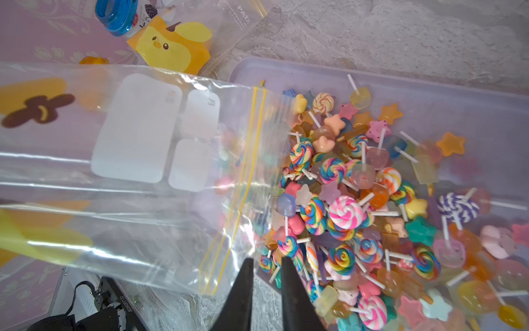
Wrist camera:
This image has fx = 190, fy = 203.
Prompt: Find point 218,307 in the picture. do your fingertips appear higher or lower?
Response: higher

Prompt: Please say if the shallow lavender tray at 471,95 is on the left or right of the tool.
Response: right

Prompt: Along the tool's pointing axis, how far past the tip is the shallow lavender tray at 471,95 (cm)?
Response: 12.0

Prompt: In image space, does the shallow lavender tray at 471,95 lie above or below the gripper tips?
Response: above

